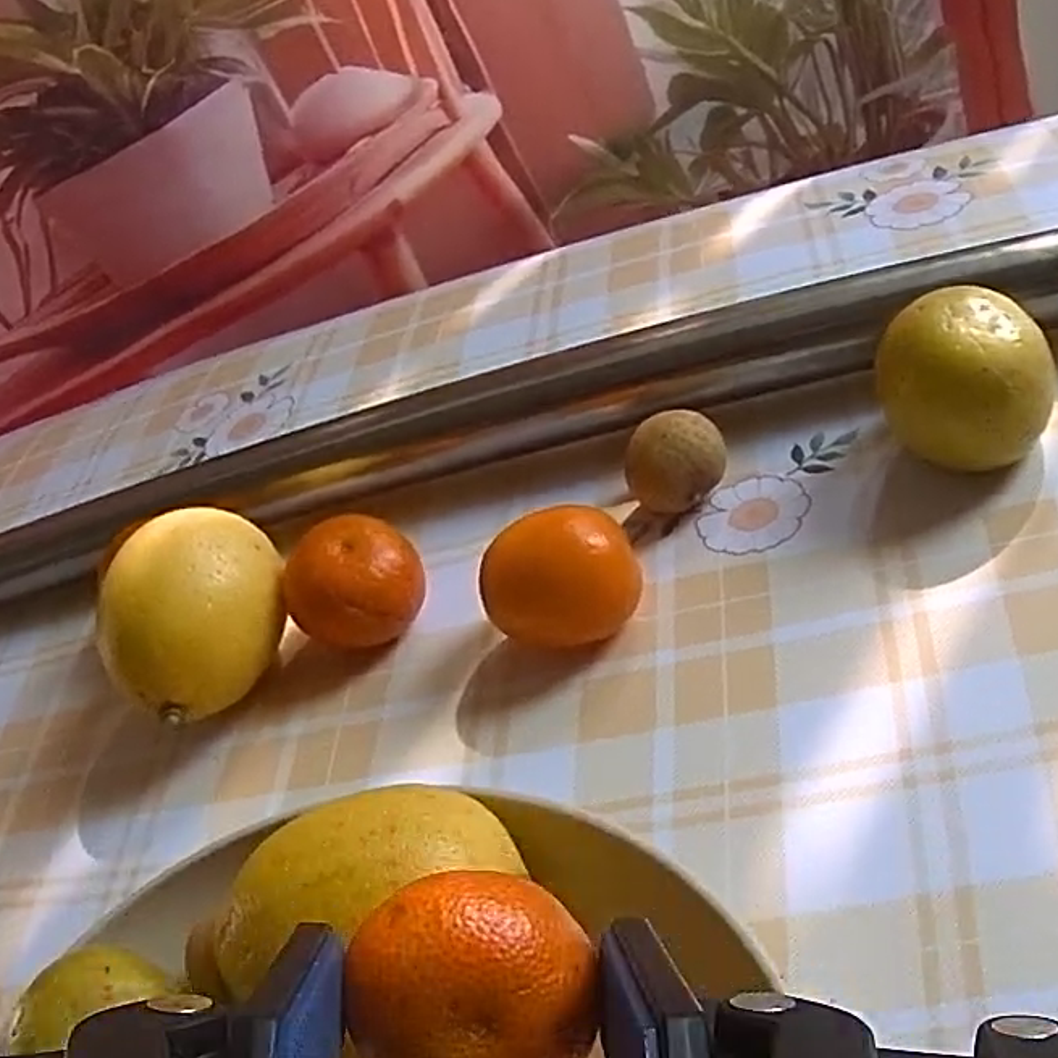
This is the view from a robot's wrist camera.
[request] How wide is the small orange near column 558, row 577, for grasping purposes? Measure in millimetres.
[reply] 40 millimeters
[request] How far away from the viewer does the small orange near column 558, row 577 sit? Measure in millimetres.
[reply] 290 millimeters
